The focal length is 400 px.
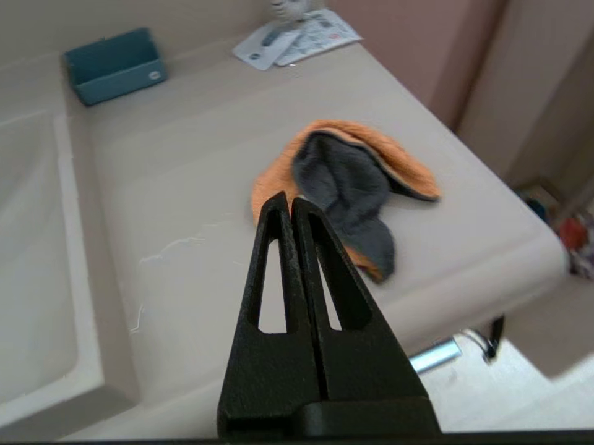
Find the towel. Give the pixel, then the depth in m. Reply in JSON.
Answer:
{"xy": [346, 185], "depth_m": 0.369}

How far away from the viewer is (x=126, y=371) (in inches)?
11.63

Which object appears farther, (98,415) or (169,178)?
(169,178)

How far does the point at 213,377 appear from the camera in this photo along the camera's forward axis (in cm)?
30.5

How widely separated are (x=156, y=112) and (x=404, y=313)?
0.386 meters

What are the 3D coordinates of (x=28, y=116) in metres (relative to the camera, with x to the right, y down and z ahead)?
(-0.305, -0.121, 0.426)

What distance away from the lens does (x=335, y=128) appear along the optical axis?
15.04 inches

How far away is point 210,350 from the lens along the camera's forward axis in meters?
0.319

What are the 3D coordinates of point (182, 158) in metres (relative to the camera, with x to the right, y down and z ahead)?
(-0.132, -0.074, 0.450)

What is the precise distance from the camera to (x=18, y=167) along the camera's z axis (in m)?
0.454

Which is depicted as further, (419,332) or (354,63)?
(354,63)

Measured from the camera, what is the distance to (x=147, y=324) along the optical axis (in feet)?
1.097

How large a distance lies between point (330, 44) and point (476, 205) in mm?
309

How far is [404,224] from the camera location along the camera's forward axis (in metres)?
0.379

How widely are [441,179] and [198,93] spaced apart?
0.324m

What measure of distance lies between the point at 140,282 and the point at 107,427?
0.399 ft

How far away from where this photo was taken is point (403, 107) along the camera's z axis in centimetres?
47.4
